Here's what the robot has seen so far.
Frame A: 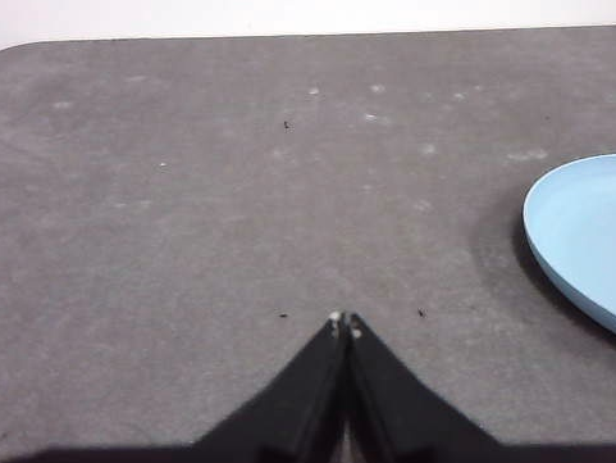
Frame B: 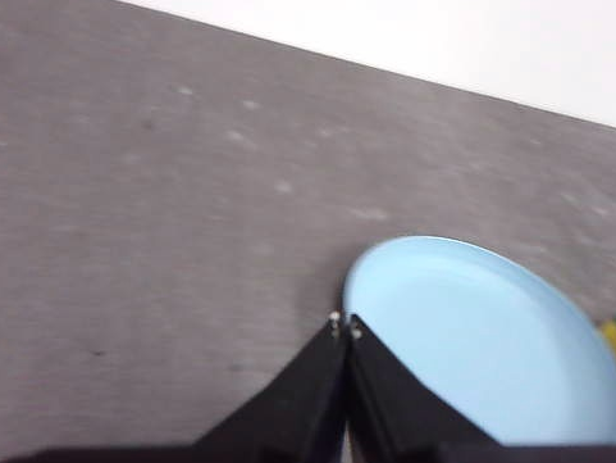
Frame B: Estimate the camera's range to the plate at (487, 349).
It's roughly 40.4 centimeters from the lens.
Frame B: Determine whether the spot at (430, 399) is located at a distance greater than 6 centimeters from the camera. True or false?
true
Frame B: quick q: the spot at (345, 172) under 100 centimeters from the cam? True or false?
true
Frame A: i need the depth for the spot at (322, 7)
Depth: 73.3 centimeters.
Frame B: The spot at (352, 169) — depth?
55.9 centimeters from the camera.
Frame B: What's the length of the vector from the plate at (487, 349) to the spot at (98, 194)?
The distance is about 29.4 centimeters.
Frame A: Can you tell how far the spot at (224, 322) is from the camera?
Estimated at 30.9 centimeters.
